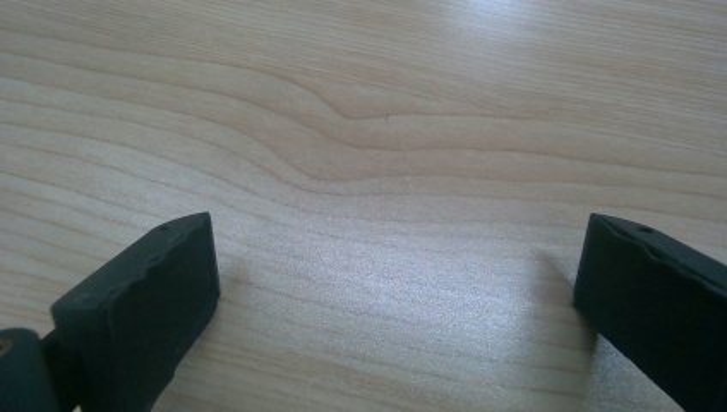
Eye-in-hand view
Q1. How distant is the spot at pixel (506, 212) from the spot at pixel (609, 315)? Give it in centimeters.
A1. I get 4 cm.

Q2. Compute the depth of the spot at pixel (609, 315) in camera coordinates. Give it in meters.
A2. The spot at pixel (609, 315) sits about 0.08 m away.

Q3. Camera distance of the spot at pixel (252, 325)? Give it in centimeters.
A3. Maybe 10 cm.

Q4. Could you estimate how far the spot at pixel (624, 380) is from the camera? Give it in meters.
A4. It's roughly 0.09 m from the lens.

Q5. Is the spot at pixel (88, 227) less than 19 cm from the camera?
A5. yep

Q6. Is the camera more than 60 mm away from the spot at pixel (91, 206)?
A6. yep

